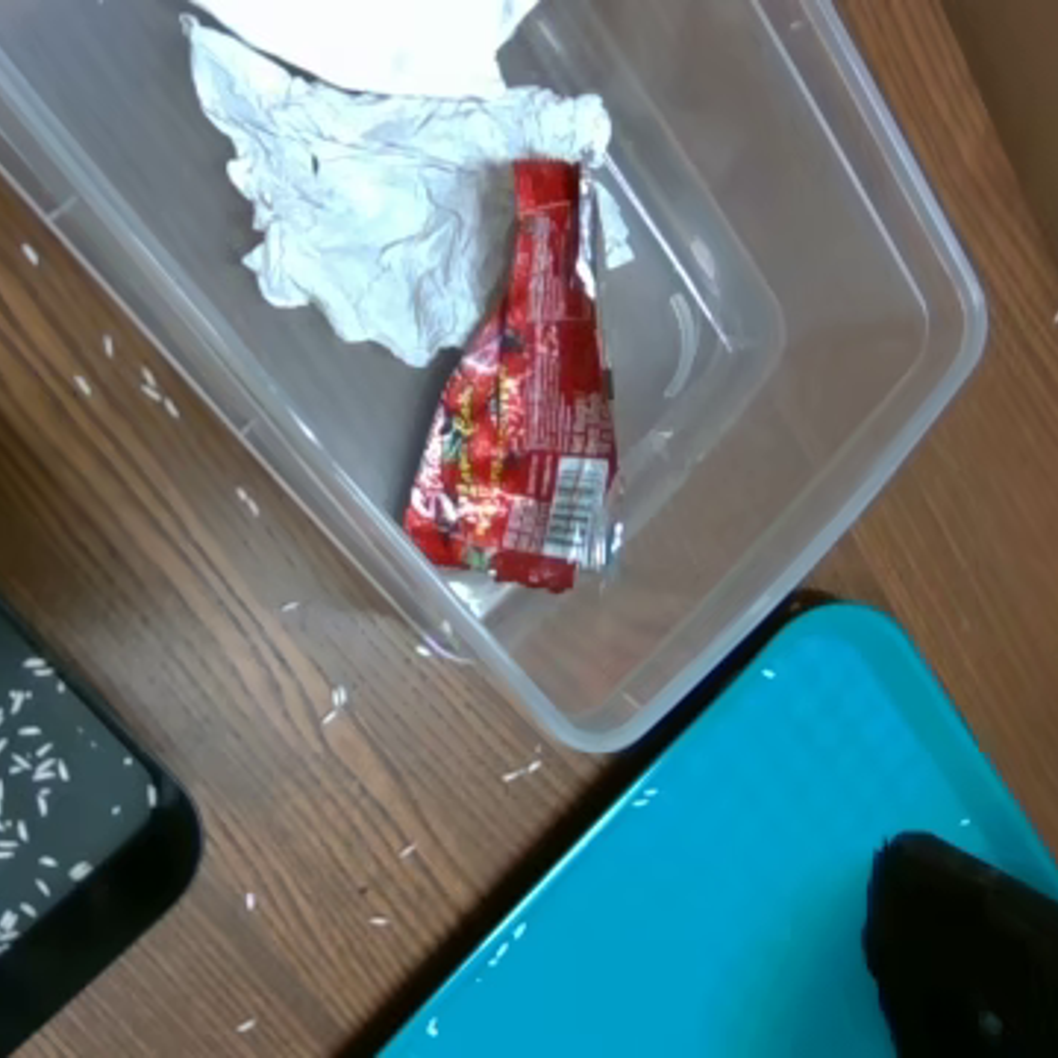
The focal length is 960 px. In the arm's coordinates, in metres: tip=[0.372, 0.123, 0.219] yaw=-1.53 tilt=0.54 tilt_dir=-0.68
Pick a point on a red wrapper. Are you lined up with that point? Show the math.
Red wrapper: at (515, 474)
Spot straight below the gripper: (153, 596)
Error right in the picture ≈ 0.112 m
Error up in the picture ≈ 0.039 m
Picture right, in the arm's axes = (cos(yaw), sin(yaw)) = (cos(-1.53), sin(-1.53)) = (0.041, -0.999)
Picture up, in the arm's axes = (-sin(yaw), cos(yaw)) = (0.999, 0.041)
Move = error right * picture right + error up * picture up = 0.112 * (0.041, -0.999) + 0.039 * (0.999, 0.041) = (0.044, -0.110) m
Goal = tip + move = (0.372, 0.123) + (0.044, -0.110) = (0.416, 0.013) m
Length of the move = sqrt(0.044^2 + (-0.110)^2) = 0.118 m
Lined up (within 0.02 m)? 0.118 >= 0.02, so no
